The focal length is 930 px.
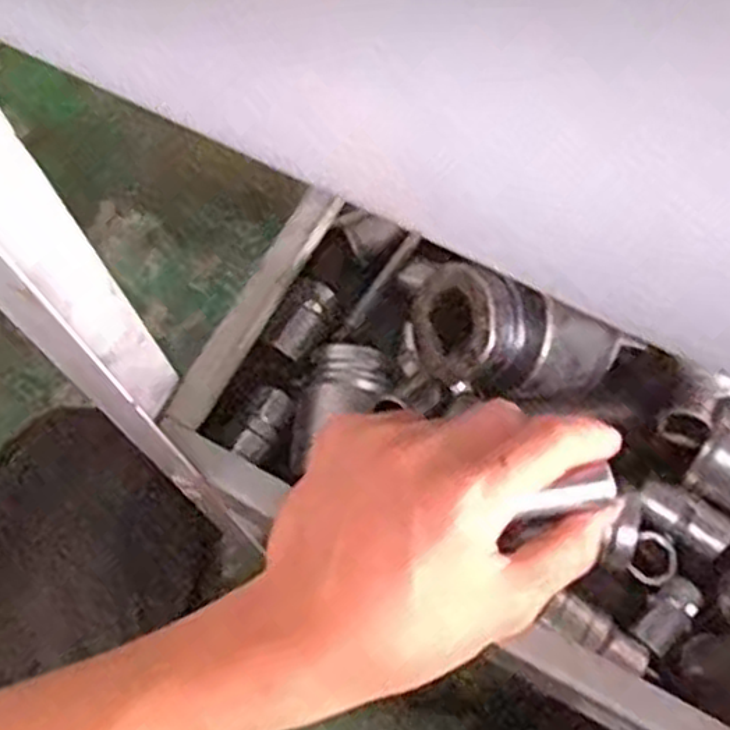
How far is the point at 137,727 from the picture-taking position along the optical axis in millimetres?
291

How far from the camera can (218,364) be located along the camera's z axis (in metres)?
0.36

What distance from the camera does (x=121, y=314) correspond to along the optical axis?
0.29 m

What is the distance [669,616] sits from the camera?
37.2 cm

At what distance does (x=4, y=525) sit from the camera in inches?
22.83

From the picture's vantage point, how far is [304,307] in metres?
0.41

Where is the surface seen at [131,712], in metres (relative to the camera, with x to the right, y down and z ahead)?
(-0.073, 0.109, 0.292)

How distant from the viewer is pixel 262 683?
0.30 metres

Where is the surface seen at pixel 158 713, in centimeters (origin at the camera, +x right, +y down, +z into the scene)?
(-6.5, 10.9, 29.3)

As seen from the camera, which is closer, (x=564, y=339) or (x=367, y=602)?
(x=367, y=602)

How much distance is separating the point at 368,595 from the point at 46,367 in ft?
2.09

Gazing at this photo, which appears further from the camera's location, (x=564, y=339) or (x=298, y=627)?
(x=564, y=339)

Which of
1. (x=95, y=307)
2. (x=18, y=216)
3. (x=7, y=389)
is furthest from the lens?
(x=7, y=389)

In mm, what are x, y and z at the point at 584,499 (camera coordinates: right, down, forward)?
(75, 46, 327)

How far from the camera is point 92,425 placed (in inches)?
23.19

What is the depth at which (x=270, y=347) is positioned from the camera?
396 mm

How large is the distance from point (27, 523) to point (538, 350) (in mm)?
383

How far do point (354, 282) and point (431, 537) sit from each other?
165mm

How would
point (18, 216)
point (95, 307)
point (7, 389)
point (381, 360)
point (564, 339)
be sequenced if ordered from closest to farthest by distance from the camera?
point (18, 216), point (95, 307), point (564, 339), point (381, 360), point (7, 389)

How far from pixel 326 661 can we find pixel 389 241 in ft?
0.64

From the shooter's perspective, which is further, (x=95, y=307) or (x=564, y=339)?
(x=564, y=339)
